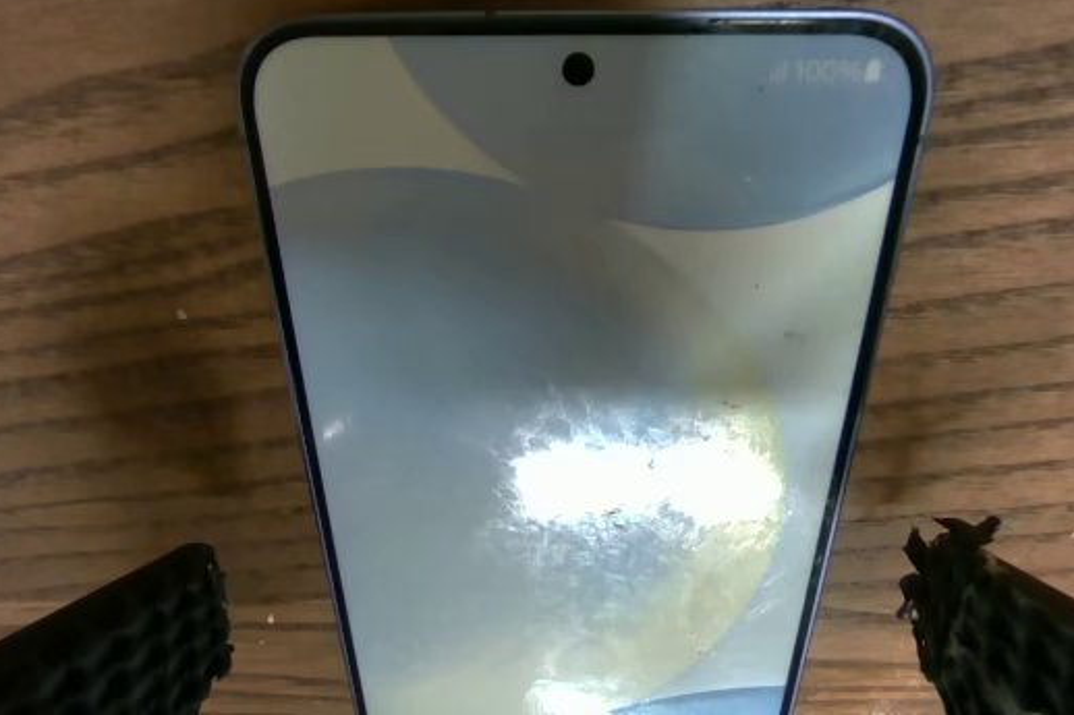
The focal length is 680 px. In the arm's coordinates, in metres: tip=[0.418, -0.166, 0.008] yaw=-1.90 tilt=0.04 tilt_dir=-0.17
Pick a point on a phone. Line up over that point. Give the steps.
Phone: pixel (583, 386)
Going straight down, the gripper lands at: (547, 555)
Error right in the picture ≈ 0.005 m
Error up in the picture ≈ 0.029 m
Picture right, in the arm's axes = (cos(yaw), sin(yaw)) = (cos(-1.90), sin(-1.90)) = (-0.323, -0.946)
Picture up, in the arm's axes = (-sin(yaw), cos(yaw)) = (0.946, -0.323)
Move = error right × picture right + error up × picture up = 0.005 × (-0.323, -0.946) + 0.029 × (0.946, -0.323) = (0.026, -0.014) m
Goal = tip + move = (0.418, -0.166) + (0.026, -0.014) = (0.444, -0.180) m
Length of the move = √(0.026² + (-0.014)²) = 0.030 m
Lined up already (within 0.02 m)? 0.030 ≥ 0.02, so no
